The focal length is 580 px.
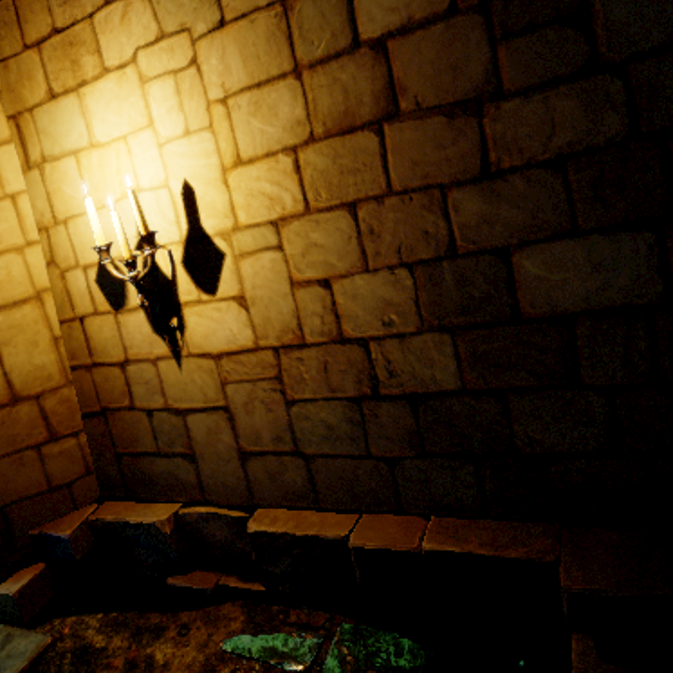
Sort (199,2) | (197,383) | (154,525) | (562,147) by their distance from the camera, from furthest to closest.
1. (154,525)
2. (197,383)
3. (199,2)
4. (562,147)

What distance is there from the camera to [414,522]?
3134 millimetres

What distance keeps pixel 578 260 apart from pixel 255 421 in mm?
1890

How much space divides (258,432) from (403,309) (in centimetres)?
117

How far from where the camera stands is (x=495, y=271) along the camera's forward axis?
2629 mm

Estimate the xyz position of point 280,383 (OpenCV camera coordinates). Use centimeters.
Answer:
(-32, 25, 323)

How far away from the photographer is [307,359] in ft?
10.3

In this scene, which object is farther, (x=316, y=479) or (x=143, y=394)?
(x=143, y=394)

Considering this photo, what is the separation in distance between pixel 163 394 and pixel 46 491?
121 centimetres

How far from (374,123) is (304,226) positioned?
0.60 m

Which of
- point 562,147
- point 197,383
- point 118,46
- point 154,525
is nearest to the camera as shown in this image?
point 562,147

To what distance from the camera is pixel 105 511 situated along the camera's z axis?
155 inches

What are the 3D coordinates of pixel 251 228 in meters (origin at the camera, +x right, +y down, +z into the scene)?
(-0.45, -0.58, 2.99)

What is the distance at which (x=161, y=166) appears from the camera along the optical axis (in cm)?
307

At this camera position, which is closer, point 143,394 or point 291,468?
point 291,468

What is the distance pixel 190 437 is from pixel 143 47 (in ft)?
7.52

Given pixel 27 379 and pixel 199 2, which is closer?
pixel 199 2

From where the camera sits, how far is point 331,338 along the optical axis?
3031 millimetres

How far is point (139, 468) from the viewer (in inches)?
152

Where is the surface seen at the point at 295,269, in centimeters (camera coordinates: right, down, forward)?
(-22, -35, 298)

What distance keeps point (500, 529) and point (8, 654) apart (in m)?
3.01

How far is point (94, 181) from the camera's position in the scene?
3262 mm

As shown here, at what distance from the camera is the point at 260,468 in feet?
11.4
